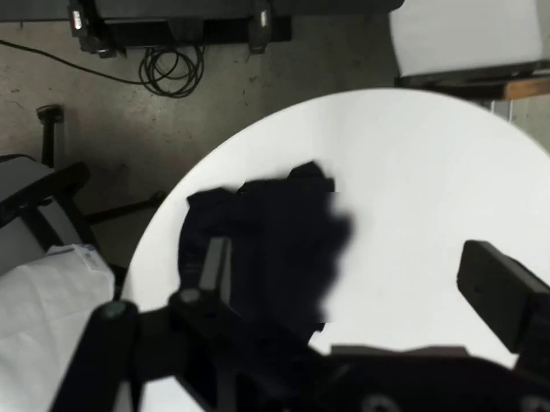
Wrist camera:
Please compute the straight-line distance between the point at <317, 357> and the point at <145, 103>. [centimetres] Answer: Measured in 3D, the distance from the point at <317, 357> to the point at <145, 103> is 133.3cm.
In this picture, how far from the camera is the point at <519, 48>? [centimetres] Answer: The camera sees the point at <519, 48> at a depth of 102.1cm.
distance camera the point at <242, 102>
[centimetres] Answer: The distance from the camera to the point at <242, 102> is 134.1cm.
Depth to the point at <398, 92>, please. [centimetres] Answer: In camera coordinates, the point at <398, 92> has a depth of 67.6cm.
